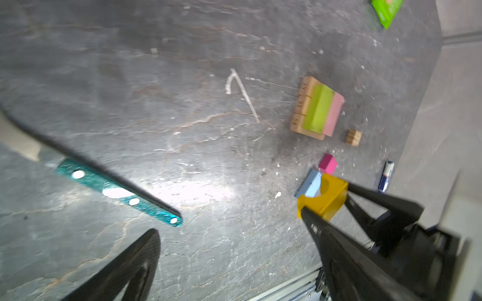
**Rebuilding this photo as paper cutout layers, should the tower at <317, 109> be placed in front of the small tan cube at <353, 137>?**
yes

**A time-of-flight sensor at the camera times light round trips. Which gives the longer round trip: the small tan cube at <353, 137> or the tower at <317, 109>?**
the small tan cube

